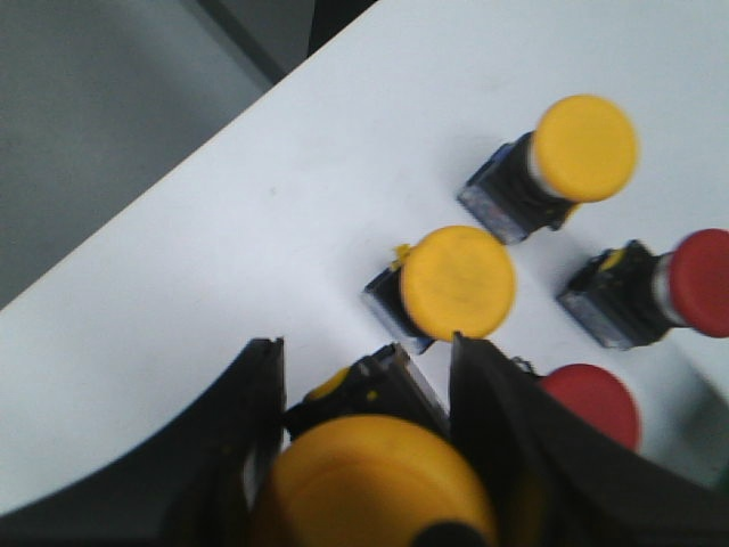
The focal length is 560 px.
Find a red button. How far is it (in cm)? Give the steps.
Position in the image: (699, 261)
Edge pixels: (698, 231), (698, 329)
Apparent size = 329 - 231 = 98 px
True size ≈ 3.3 cm
Depth = focal length × true size / apparent size = 560 × 3.3 / 98 = 18.9 cm
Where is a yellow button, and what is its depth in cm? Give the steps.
Position in the image: (583, 139)
Edge pixels: (561, 100), (609, 196)
Apparent size = √((609 - 561)² + (196 - 100)²) = 107 px
True size ≈ 3.6 cm
Depth = focal length × true size / apparent size = 560 × 3.6 / 107 = 18.8 cm
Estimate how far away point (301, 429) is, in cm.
12.3
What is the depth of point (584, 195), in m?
0.190
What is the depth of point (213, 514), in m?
0.074
